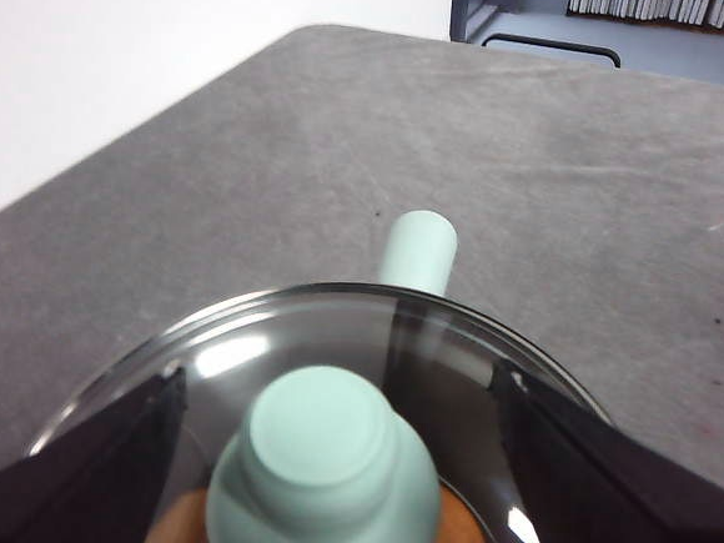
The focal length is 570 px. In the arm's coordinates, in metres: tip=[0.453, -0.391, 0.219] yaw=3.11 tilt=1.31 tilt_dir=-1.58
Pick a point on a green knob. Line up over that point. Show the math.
Green knob: at (323, 463)
Spot straight below the gripper: (344, 380)
Gap right in the image ≈ -0.003 m
Gap up in the image ≈ -0.021 m
Image right, in the arm's axes = (cos(yaw), sin(yaw)) = (cos(3.11), sin(3.11)) = (-1.000, 0.032)
Image up, in the arm's axes = (-sin(yaw), cos(yaw)) = (-0.032, -1.000)
Move = gap right × image right + gap up × image up = -0.003 × (-1.000, 0.032) + (-0.021) × (-0.032, -1.000) = (0.004, 0.021) m
Target = tip + move = (0.453, -0.391) + (0.004, 0.021) = (0.457, -0.370) m
Distance to move = √(0.004² + 0.021²) = 0.021 m
Lined up before the move (within 0.02 m)? 0.021 ≥ 0.02, so no
